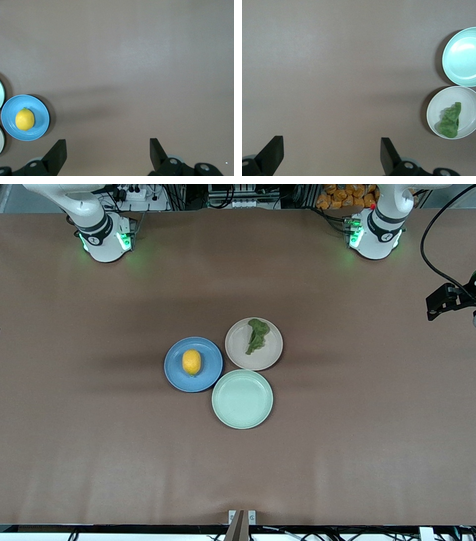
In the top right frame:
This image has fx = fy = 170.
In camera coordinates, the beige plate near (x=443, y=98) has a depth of 597 millimeters.
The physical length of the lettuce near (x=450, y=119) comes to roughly 111 millimeters.
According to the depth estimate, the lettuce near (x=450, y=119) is 575 millimeters from the camera.
